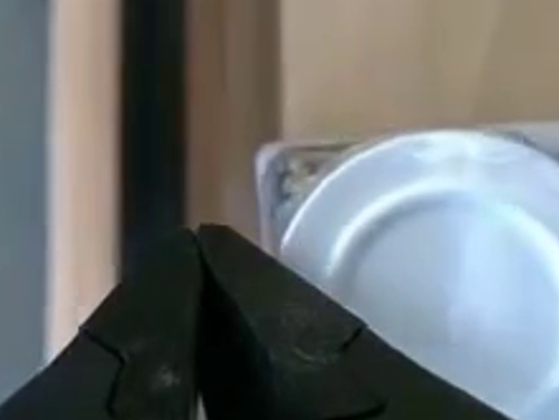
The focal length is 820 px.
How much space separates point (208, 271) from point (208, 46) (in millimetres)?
155

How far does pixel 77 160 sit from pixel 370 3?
0.323ft

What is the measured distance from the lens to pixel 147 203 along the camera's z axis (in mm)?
238

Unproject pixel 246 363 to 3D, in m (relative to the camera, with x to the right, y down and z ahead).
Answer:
(-0.004, 0.015, 0.082)

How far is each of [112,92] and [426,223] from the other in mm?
152

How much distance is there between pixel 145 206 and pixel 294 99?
0.06m

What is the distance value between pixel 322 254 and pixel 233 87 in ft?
0.43

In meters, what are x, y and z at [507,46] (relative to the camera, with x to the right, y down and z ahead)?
(0.055, -0.041, 0.213)

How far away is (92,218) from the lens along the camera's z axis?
243mm

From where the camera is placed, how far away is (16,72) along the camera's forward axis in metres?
1.04

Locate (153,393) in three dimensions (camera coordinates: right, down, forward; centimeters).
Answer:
(-1.0, 1.4, 6.3)

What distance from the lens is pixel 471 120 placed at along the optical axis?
21.4 cm

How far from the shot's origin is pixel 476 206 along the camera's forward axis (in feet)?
0.35

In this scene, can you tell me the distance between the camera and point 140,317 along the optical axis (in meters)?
0.08

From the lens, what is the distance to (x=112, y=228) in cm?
24.1

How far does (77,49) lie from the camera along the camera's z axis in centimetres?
24.1

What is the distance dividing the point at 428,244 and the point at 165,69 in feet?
0.48

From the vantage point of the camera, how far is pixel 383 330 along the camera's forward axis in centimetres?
10.8
